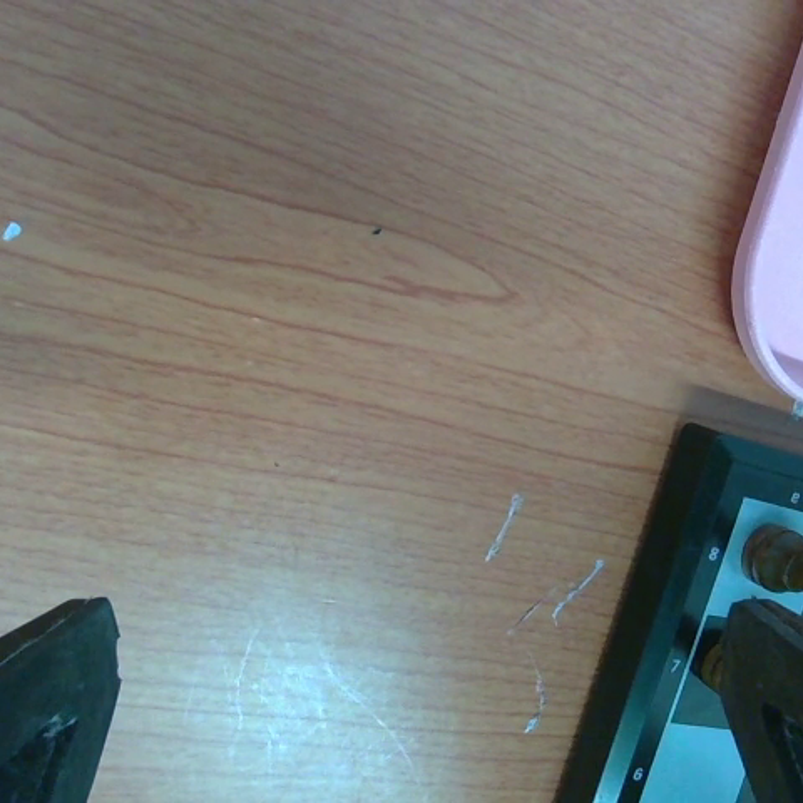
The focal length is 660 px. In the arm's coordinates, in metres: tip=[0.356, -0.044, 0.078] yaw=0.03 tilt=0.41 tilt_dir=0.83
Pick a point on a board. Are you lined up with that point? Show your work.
Board: at (653, 743)
Spot straight below the gripper: (341, 512)
Error right in the picture ≈ 0.080 m
Error up in the picture ≈ -0.067 m
Picture right, in the arm's axes = (cos(yaw), sin(yaw)) = (cos(0.03), sin(0.03)) = (1.000, 0.030)
Picture up, in the arm's axes = (-sin(yaw), cos(yaw)) = (-0.030, 1.000)
Move = error right × picture right + error up × picture up = 0.080 × (1.000, 0.030) + (-0.067) × (-0.030, 1.000) = (0.082, -0.065) m
New position = tip + move = (0.356, -0.044) + (0.082, -0.065) = (0.438, -0.109) m
Length of the move = √(0.082² + (-0.065)²) = 0.105 m
Lined up (within 0.02 m)? 0.105 ≥ 0.02, so no
